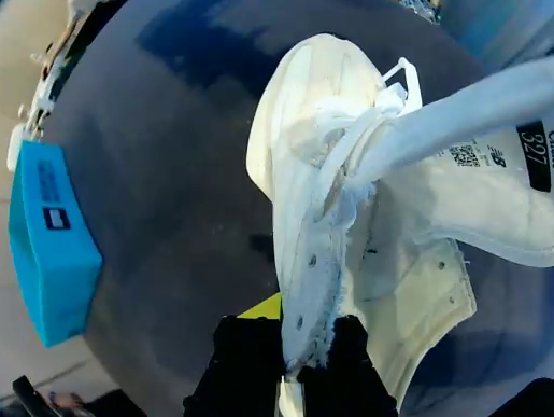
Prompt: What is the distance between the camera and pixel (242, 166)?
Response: 25.2 cm

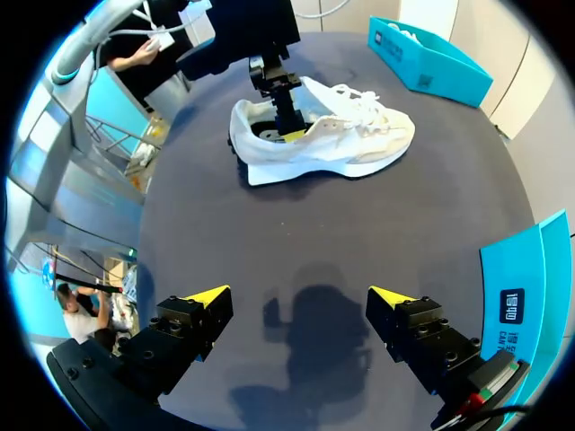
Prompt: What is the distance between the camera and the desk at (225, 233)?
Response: 27.0 cm

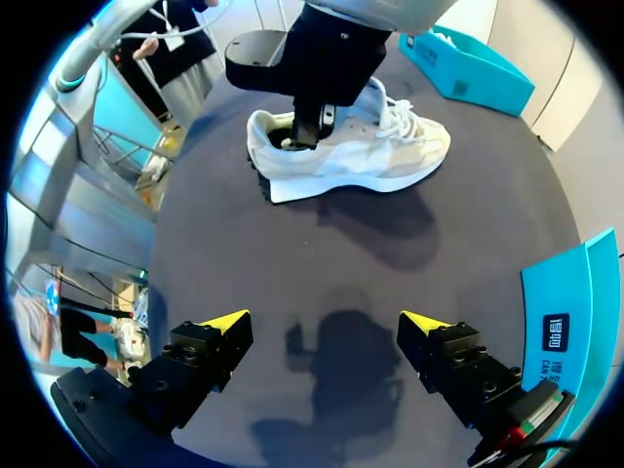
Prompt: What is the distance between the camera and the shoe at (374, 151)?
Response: 21.9 cm

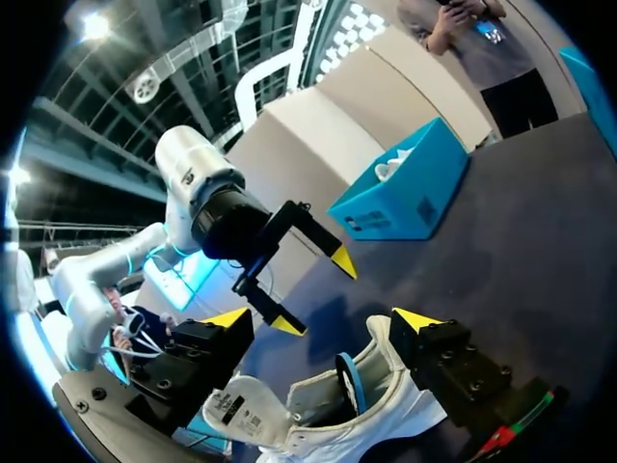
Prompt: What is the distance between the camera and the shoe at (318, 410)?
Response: 15.5 cm

